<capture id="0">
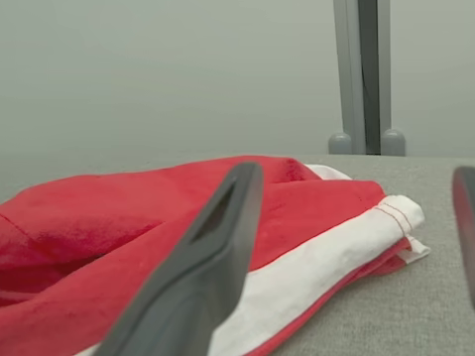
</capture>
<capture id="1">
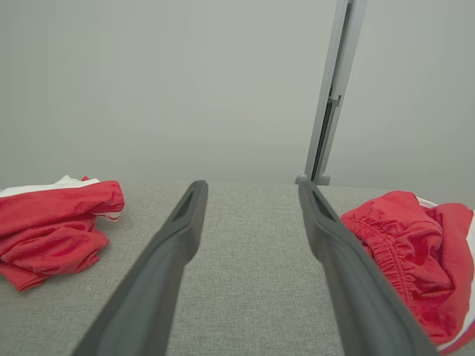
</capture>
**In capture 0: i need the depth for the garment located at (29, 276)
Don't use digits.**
ten inches

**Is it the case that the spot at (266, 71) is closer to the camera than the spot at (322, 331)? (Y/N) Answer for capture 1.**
N

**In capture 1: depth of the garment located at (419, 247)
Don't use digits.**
eight inches

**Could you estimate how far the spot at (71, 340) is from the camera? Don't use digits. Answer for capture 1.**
eight inches

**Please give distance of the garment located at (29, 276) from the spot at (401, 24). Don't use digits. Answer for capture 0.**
twenty-three inches

